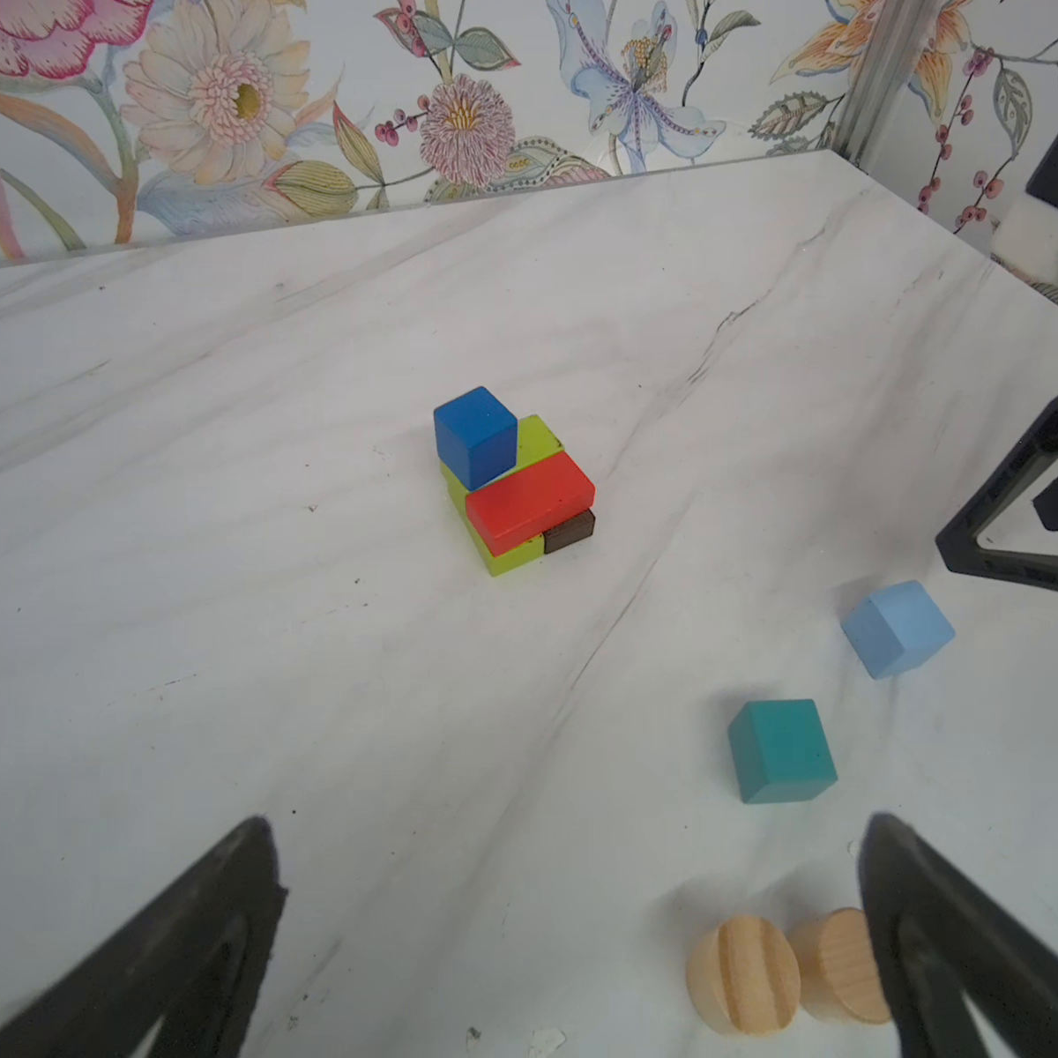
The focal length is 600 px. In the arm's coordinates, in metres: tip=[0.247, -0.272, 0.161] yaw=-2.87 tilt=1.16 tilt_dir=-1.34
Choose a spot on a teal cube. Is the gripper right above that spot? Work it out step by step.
Teal cube: at (783, 750)
Spot straight below the gripper: (526, 959)
Offset right in the picture: about 0.098 m
Offset up in the picture: about 0.060 m
Picture right, in the arm's axes = (cos(yaw), sin(yaw)) = (cos(-2.87), sin(-2.87)) = (-0.963, -0.268)
Picture up, in the arm's axes = (-sin(yaw), cos(yaw)) = (0.268, -0.963)
Move = offset right * picture right + offset up * picture up = 0.098 * (-0.963, -0.268) + 0.060 * (0.268, -0.963) = (-0.078, -0.084) m
New position = tip + move = (0.247, -0.272) + (-0.078, -0.084) = (0.169, -0.356) m
Distance to move = sqrt((-0.078)^2 + (-0.084)^2) = 0.115 m
Lined up (within 0.02 m)? 0.115 >= 0.02, so no
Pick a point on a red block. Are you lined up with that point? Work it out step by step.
Red block: at (527, 501)
Spot straight below the gripper: (526, 959)
Offset right in the picture: about -0.007 m
Offset up in the picture: about 0.173 m
Picture right, in the arm's axes = (cos(yaw), sin(yaw)) = (cos(-2.87), sin(-2.87)) = (-0.963, -0.268)
Picture up, in the arm's axes = (-sin(yaw), cos(yaw)) = (0.268, -0.963)
Move = offset right * picture right + offset up * picture up = -0.007 * (-0.963, -0.268) + 0.173 * (0.268, -0.963) = (0.053, -0.165) m
New position = tip + move = (0.247, -0.272) + (0.053, -0.165) = (0.300, -0.437) m
Distance to move = sqrt(0.053^2 + (-0.165)^2) = 0.173 m
Lined up (within 0.02 m)? 0.173 >= 0.02, so no
